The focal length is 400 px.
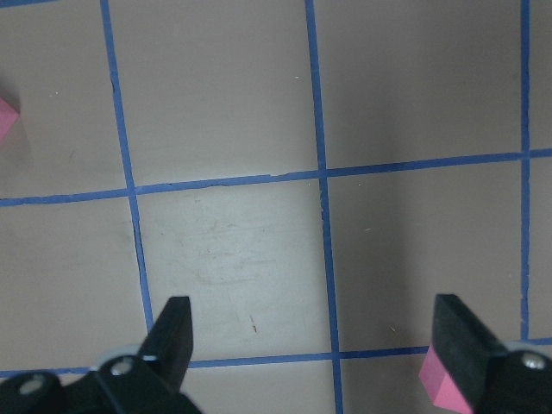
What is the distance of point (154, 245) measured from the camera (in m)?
0.514

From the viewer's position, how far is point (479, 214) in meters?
0.489

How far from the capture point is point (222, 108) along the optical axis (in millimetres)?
483

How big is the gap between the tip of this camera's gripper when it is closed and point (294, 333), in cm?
38.6

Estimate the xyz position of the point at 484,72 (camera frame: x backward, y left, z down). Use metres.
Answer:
(-0.464, -0.232, -0.153)

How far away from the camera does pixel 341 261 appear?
506 mm

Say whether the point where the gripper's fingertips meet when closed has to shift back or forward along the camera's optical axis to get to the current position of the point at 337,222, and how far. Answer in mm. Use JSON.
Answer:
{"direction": "forward", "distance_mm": 339}

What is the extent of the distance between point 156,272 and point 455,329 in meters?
0.452

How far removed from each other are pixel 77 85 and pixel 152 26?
0.117m

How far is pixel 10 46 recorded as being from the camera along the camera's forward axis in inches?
18.99

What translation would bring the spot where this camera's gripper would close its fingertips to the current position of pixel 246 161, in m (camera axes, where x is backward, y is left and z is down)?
(-0.333, 0.056, -0.092)

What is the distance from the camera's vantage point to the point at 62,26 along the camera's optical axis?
0.476 m

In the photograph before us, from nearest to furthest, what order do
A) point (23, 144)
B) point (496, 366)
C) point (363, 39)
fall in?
point (496, 366) → point (363, 39) → point (23, 144)

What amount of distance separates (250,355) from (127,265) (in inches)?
7.85

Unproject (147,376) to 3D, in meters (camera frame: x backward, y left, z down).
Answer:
(-0.096, 0.032, 0.041)

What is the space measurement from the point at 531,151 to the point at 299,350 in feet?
1.232

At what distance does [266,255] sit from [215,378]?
0.602ft

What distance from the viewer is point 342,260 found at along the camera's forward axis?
0.506m

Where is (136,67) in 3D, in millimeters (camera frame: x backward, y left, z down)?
(-480, 174, -164)

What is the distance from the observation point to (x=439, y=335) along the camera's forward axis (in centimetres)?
13.9

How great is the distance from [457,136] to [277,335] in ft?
1.094

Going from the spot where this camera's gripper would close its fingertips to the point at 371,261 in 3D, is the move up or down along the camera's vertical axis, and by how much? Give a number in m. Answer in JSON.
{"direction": "down", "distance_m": 0.032}

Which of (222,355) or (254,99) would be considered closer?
(254,99)

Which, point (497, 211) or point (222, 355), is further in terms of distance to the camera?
point (222, 355)

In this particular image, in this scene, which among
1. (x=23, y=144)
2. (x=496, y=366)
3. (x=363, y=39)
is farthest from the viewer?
(x=23, y=144)

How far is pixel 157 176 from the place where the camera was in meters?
0.500

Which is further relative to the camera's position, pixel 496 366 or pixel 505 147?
pixel 505 147
